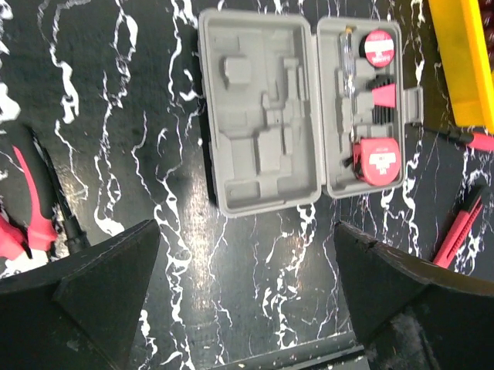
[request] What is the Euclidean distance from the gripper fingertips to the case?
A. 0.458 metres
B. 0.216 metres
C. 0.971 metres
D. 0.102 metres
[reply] B
